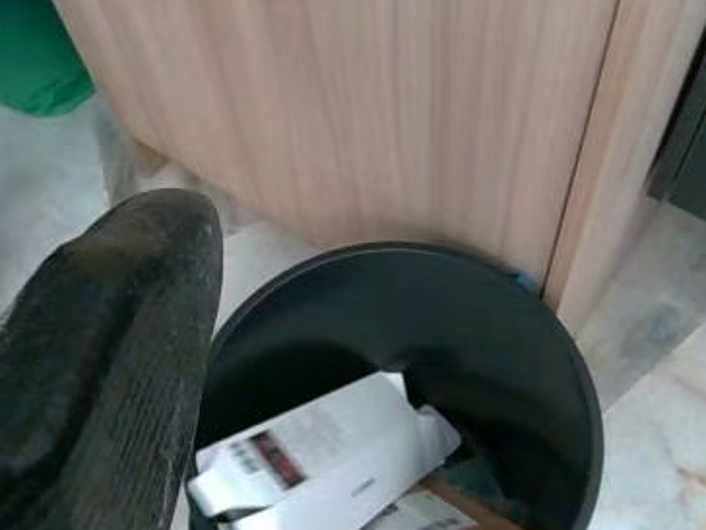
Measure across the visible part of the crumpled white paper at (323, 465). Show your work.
Real span ≈ 11.3 cm
Opposite edges: (282, 414), (369, 523)
Span in pixels = √((369 - 282)² + (523 - 414)²) = 139 px
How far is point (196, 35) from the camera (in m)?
0.657
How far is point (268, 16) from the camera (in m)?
0.569
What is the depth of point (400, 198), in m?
0.650
